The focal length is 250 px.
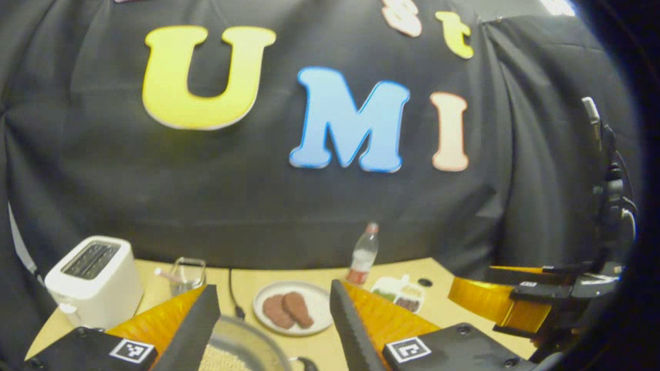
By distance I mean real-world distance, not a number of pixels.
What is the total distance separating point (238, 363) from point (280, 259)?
1.344 feet

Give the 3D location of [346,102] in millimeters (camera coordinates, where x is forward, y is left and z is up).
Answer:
(626, -54, 246)

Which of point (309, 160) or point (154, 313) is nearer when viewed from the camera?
point (154, 313)

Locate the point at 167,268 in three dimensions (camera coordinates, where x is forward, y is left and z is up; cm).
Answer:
(56.7, 45.6, -28.4)

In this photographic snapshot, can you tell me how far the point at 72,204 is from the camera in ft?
1.370

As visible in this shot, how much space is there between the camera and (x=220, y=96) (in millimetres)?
506

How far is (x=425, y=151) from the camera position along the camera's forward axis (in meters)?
0.758

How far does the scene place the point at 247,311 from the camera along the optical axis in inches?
19.68

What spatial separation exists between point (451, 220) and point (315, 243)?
0.562 m

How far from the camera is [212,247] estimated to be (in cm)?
61.8

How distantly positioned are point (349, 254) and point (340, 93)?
0.550 metres

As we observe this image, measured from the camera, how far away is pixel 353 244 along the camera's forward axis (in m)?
0.769

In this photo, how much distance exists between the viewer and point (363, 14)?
622mm

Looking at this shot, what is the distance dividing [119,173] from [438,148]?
0.966 metres

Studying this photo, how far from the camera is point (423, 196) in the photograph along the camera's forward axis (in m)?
0.801

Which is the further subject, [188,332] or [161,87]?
[161,87]

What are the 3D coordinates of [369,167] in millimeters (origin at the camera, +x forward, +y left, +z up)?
(702, -114, 56)

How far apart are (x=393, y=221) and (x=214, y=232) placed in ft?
1.814

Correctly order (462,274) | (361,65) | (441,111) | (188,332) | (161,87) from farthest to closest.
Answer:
(462,274), (441,111), (361,65), (161,87), (188,332)

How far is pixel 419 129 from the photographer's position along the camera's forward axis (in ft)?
2.400

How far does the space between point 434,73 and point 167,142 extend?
0.877 m

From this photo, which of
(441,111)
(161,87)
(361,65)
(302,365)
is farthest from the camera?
(441,111)

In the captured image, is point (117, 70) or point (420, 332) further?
point (117, 70)
